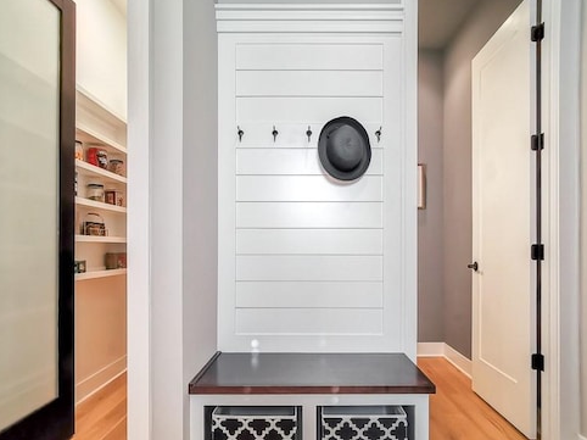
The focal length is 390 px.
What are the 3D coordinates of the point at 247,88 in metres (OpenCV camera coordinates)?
(-0.23, -0.67, 2.06)

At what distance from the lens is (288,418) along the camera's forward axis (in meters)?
1.50

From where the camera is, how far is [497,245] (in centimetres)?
252

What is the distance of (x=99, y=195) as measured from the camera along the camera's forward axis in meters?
2.86

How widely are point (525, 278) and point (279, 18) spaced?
1944 millimetres

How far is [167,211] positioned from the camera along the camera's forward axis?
1460 mm

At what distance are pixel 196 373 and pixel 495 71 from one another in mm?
2576

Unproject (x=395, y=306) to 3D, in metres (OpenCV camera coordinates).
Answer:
(0.52, 0.45, 1.96)

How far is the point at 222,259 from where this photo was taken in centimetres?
199

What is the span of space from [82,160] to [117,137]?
0.62 metres

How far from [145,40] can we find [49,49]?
0.84 metres

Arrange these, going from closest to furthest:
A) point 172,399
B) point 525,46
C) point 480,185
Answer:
point 172,399 → point 525,46 → point 480,185

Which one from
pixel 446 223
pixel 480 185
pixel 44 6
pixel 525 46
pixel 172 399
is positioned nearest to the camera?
pixel 172 399

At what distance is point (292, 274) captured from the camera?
2.00m

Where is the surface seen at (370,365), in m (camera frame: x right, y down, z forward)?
(0.36, 0.68, 1.77)

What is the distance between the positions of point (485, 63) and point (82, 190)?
292 centimetres

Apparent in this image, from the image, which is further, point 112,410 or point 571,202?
point 112,410

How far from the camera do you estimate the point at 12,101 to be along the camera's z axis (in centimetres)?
174

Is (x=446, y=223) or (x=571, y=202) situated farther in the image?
(x=446, y=223)

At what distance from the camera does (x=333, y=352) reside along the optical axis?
1.96 m

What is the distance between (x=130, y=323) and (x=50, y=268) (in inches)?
31.2

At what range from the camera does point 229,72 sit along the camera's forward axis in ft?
6.75

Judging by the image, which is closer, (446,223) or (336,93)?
(336,93)
